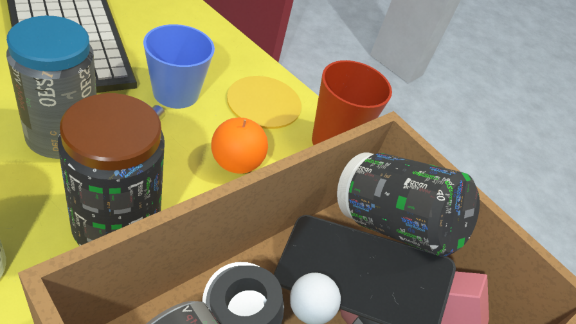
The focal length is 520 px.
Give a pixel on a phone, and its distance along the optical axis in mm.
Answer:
(369, 272), 462 mm

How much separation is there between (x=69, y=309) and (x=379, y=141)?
1.108ft

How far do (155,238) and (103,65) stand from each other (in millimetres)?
335

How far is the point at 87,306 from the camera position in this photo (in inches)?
16.45

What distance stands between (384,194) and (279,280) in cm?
12.4

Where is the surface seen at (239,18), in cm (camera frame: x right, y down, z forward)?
(-15.3, -45.0, 164.6)

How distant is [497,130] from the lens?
1791 millimetres

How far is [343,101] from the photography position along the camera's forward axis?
58.0 centimetres

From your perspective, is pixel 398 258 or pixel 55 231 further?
pixel 55 231

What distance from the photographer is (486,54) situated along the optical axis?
211.4 centimetres

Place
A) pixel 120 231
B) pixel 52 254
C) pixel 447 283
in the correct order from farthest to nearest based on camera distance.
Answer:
pixel 52 254, pixel 447 283, pixel 120 231

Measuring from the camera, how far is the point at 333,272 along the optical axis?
1.540 feet

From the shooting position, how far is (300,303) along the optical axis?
1.393 feet

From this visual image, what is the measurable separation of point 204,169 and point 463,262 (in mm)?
301

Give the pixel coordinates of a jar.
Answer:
(410, 201)

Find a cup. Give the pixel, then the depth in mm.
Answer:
(353, 90), 658 mm

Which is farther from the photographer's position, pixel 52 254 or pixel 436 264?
pixel 52 254

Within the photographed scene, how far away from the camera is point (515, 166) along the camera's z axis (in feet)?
5.522

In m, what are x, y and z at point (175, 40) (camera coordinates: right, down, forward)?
(-0.143, -0.153, 0.661)

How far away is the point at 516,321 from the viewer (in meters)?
0.508
